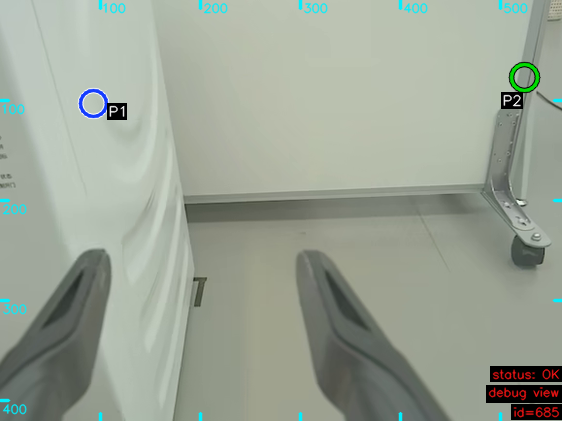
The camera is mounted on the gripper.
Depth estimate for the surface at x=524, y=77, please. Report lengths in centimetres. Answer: Approximately 90.4 cm
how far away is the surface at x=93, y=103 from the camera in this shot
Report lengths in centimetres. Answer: Approximately 38.1 cm
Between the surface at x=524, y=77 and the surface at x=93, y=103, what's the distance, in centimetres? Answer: Approximately 77.1 cm
